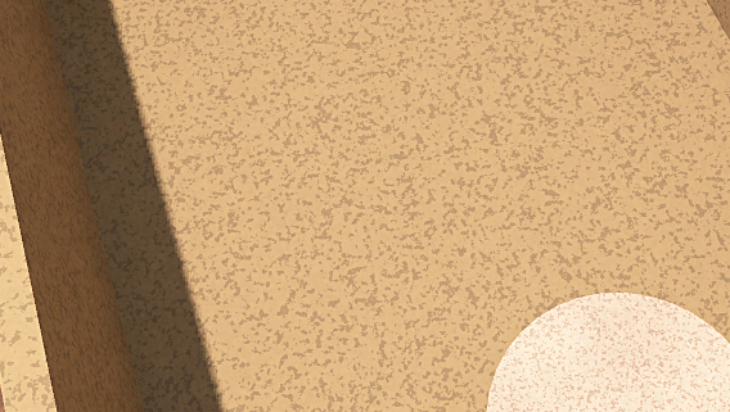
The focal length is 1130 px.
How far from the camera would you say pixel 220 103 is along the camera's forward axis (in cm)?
47.8

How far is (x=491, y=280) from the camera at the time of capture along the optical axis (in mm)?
434

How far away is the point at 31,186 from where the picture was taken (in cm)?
36.1

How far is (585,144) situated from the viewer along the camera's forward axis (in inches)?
17.93

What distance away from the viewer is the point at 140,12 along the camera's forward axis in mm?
502

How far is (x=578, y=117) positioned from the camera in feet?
1.512

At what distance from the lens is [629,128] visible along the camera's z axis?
0.457 metres

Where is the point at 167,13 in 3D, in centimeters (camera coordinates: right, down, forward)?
(-8.8, -8.6, 50.0)

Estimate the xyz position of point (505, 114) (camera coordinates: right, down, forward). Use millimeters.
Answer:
(58, -38, 464)

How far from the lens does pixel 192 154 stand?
46.8cm

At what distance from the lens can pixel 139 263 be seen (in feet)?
1.475
